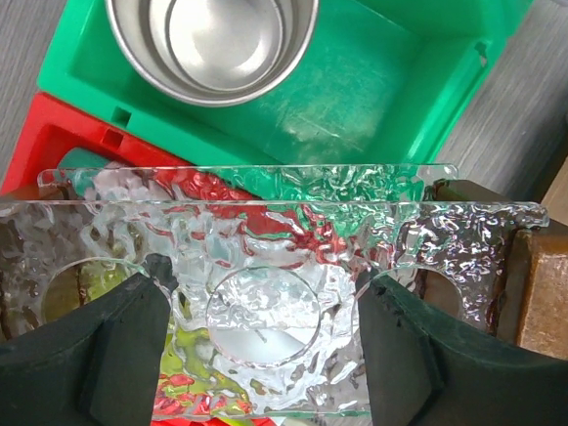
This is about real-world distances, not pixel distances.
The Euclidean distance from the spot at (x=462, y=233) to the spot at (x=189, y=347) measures 0.090m.
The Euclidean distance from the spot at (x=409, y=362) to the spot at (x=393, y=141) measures 0.163m.
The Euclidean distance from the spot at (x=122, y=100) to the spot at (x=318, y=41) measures 0.120m.
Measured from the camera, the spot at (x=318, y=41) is 0.237m away.
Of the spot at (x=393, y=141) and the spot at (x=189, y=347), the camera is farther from the spot at (x=393, y=141).
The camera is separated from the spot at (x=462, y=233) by 0.123m.
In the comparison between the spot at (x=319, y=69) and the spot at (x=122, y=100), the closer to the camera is the spot at (x=122, y=100).
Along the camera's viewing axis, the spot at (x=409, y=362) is 0.087m out.
